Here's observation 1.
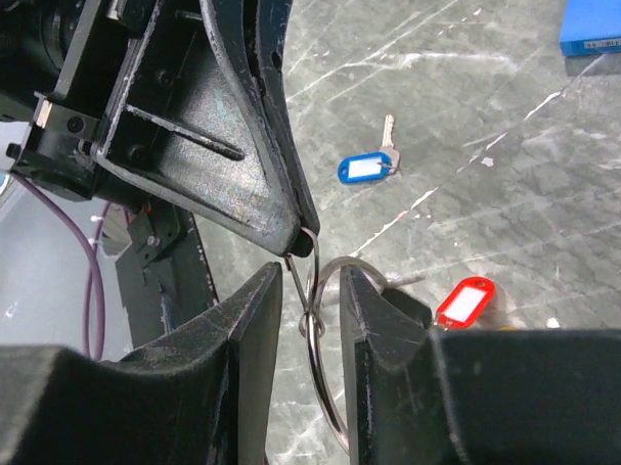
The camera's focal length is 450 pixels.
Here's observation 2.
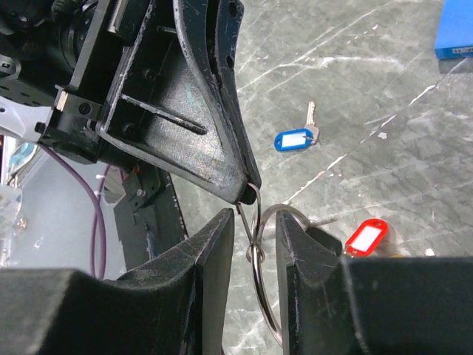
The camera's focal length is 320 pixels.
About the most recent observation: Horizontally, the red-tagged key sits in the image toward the right.
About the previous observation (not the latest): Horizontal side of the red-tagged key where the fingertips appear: left
